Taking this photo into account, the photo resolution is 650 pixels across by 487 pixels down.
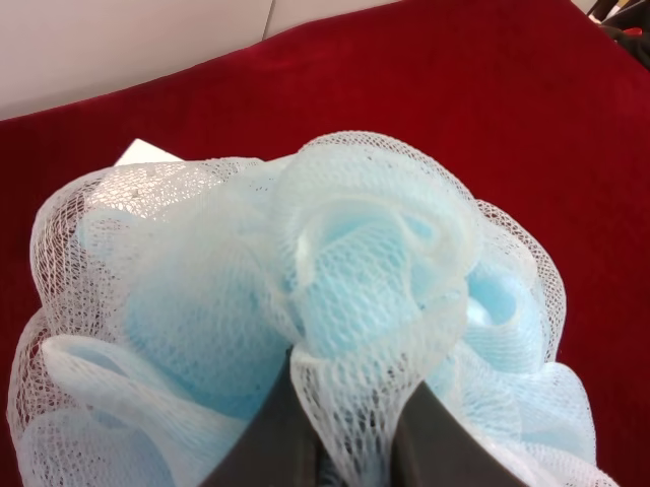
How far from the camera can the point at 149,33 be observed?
0.345m

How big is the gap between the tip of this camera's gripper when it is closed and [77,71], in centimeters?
28.3

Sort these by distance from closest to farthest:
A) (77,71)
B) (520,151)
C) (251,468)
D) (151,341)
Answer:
(251,468), (151,341), (77,71), (520,151)

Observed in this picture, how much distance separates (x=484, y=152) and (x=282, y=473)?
0.354 metres

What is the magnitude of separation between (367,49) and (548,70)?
14.5 centimetres

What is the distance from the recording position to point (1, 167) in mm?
305

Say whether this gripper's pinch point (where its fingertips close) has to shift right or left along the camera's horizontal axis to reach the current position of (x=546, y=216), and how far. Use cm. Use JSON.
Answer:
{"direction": "right", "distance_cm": 13.2}

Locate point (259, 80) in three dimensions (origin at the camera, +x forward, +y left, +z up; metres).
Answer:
(0.382, 0.042, 0.101)

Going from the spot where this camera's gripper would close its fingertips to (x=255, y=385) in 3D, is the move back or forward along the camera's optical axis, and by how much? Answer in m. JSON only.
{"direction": "back", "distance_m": 0.020}

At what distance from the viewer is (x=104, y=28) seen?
32.3 centimetres

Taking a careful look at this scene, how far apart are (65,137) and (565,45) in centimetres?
37.6

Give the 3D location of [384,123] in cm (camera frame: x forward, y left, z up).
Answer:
(38.8, -3.5, 7.6)

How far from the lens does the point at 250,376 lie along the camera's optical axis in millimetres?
102

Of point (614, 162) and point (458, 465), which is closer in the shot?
point (458, 465)

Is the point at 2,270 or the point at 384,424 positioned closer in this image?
the point at 384,424

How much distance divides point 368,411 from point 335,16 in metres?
0.392

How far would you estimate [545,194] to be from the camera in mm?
395

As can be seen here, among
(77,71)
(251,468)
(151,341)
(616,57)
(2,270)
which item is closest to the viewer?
(251,468)

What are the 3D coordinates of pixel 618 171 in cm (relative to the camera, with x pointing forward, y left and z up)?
(42.6, -19.7, 5.0)

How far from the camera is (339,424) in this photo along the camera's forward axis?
83mm

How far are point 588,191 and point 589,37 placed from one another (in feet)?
0.564

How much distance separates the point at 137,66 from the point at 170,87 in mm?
22

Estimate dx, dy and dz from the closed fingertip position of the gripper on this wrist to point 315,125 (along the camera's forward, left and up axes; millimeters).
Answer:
(253, 11, 100)

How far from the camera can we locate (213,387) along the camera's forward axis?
4.35 inches

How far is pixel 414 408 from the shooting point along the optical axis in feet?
0.278

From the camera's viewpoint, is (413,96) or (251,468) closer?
(251,468)

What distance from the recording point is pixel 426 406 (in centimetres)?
8.5
